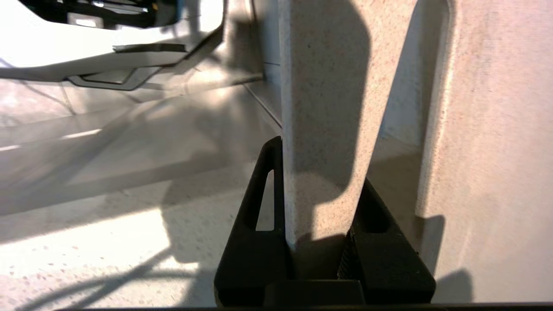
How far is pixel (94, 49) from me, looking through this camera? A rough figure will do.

It's about 61 centimeters away.

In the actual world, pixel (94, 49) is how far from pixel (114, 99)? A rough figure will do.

About 28 centimeters, straight-line.

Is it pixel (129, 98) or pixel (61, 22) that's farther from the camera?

I think pixel (129, 98).

